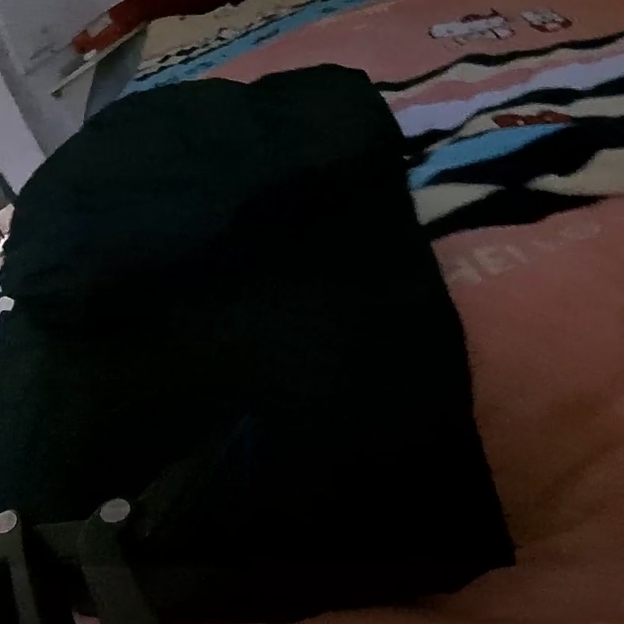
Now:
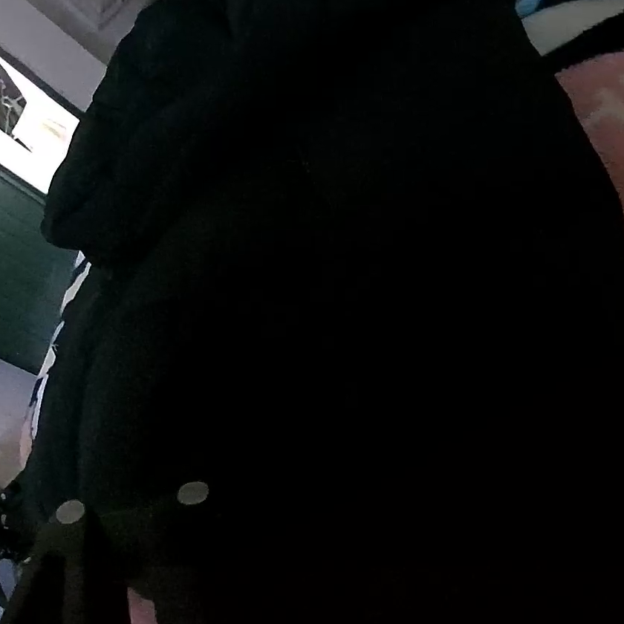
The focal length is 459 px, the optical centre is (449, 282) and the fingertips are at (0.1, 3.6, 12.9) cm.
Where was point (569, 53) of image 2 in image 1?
[442, 224]
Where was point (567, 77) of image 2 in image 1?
[438, 245]
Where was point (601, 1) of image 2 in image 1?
[470, 186]
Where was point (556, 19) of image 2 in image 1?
[436, 196]
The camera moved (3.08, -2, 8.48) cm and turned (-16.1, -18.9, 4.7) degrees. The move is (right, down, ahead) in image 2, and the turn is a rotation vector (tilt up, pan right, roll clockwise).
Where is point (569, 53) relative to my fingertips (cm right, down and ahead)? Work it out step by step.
In image 1: (442, 224)
Lens distortion: too large to triangulate
Depth ≈ 17.7 cm
Right of the camera ≈ 5.2 cm
Down from the camera ≈ -10.0 cm
Offset = (right, down, depth) - fingertips = (5.2, -10.0, 17.7) - (0.1, 3.6, 12.9) = (5.1, -13.6, 4.8) cm
If I closed now, would that point be between the fingertips? no
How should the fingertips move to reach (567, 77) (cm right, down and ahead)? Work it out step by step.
In image 1: (438, 245)
Lens distortion: too large to triangulate
Depth ≈ 15.7 cm
Right of the camera ≈ 4.5 cm
Down from the camera ≈ -7.7 cm
Offset = (right, down, depth) - fingertips = (4.5, -7.7, 15.7) - (0.1, 3.6, 12.9) = (4.4, -11.3, 2.8) cm
If I closed now, would that point be between the fingertips? no
